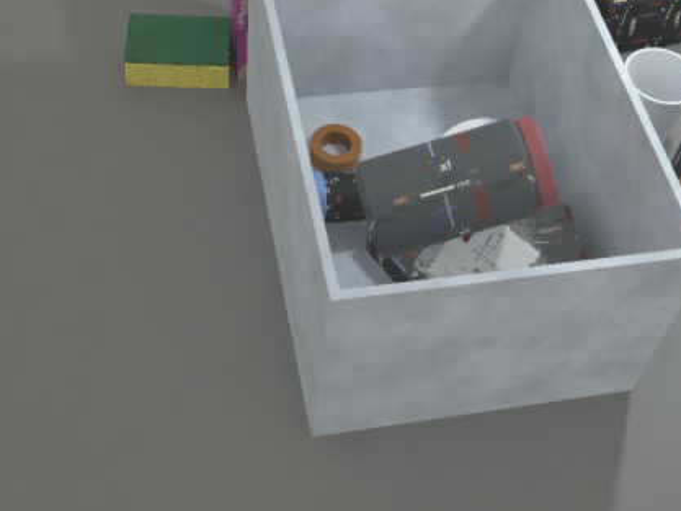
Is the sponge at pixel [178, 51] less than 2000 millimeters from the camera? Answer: yep
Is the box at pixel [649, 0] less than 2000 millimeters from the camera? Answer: yep
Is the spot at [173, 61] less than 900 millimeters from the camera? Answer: nope
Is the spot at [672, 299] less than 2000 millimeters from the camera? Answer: yep
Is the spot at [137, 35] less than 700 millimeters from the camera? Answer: nope
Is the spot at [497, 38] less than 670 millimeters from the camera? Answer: nope
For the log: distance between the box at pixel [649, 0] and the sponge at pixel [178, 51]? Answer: 519 millimeters
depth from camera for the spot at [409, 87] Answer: 1235 millimeters
